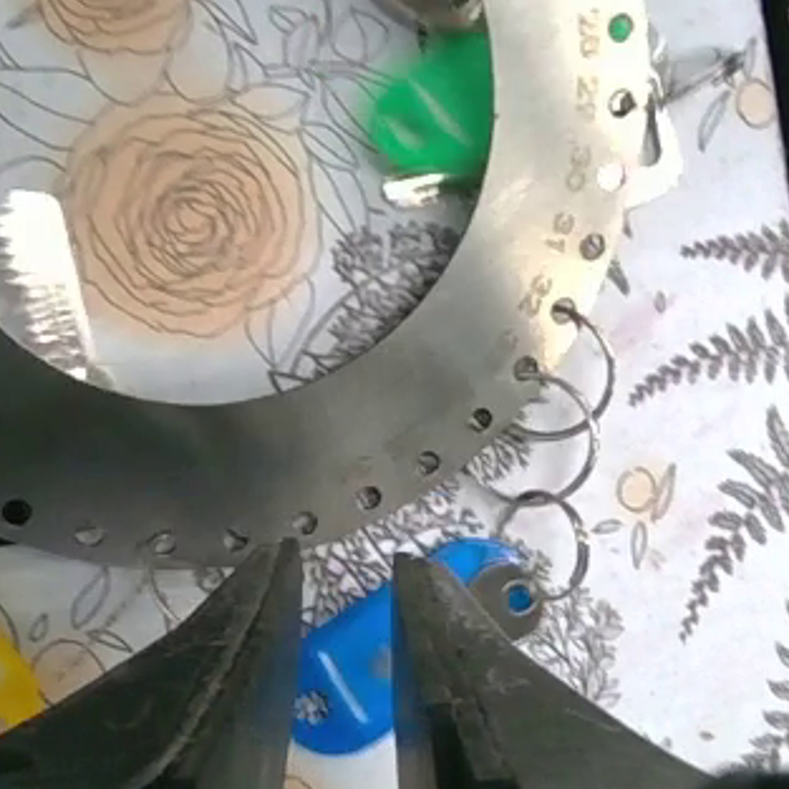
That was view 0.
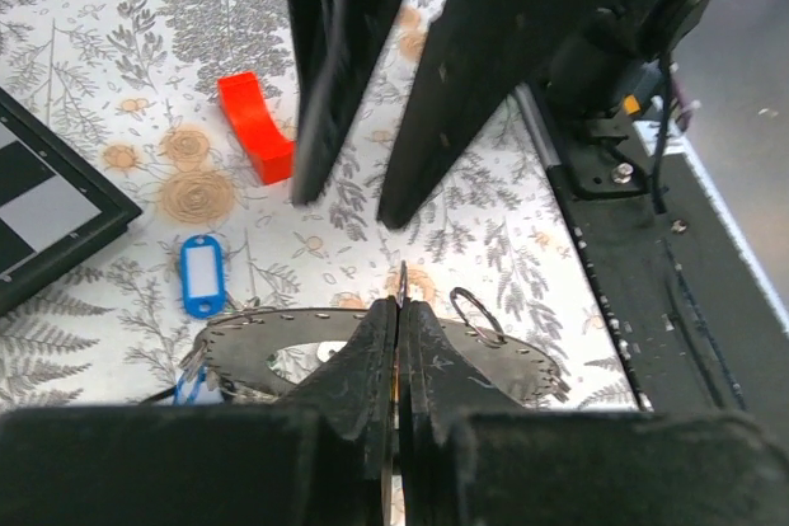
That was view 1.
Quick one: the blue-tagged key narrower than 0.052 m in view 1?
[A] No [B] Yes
[B]
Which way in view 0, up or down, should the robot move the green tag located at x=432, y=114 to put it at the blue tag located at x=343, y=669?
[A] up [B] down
[B]
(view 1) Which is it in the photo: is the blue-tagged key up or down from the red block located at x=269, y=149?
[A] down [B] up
[A]
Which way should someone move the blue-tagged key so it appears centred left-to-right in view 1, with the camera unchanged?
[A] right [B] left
[A]
